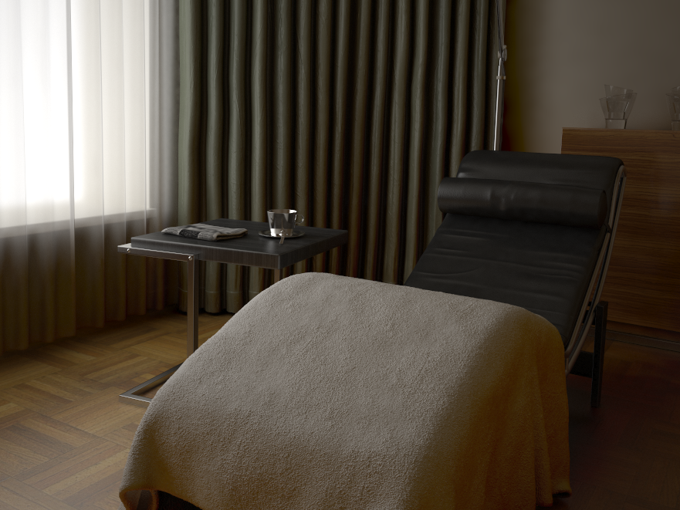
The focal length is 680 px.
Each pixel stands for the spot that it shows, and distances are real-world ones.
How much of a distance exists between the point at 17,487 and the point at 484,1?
8.78ft

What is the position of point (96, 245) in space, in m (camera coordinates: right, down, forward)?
(-0.96, -0.04, 2.73)

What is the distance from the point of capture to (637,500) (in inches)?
66.8

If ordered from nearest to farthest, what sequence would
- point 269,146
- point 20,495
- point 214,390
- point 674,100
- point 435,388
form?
point 435,388 → point 214,390 → point 20,495 → point 674,100 → point 269,146

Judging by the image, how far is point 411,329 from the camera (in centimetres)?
139

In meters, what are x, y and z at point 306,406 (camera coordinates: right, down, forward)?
(-0.06, 0.27, 1.25)

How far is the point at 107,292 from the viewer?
2854 millimetres

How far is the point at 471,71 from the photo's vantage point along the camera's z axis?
126 inches

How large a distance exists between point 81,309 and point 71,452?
998 mm

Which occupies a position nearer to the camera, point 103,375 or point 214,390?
point 214,390

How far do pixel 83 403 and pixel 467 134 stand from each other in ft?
6.80

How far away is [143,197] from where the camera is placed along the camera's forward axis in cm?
288

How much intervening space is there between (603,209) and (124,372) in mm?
1706

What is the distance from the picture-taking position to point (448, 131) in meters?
3.27

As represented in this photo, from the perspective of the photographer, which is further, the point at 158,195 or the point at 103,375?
the point at 158,195

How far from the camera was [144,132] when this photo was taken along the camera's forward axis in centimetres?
283

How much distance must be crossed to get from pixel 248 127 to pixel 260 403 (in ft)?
6.47

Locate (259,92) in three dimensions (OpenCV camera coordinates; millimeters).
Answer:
(-351, -712, 2942)

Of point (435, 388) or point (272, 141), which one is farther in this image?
point (272, 141)

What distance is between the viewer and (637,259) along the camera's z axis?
9.22 ft

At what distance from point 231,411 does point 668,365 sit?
2.00 meters

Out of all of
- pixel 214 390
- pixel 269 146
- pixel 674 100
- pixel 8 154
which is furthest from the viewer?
pixel 269 146

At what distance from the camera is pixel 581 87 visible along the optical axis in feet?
10.6
